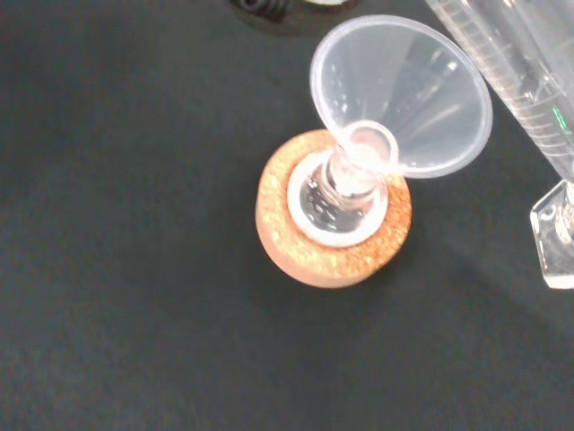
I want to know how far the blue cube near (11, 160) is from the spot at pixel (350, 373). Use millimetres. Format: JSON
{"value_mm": null}
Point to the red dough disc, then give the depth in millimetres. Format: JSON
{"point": null, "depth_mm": null}
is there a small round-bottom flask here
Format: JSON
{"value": true}
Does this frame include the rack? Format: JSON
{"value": false}
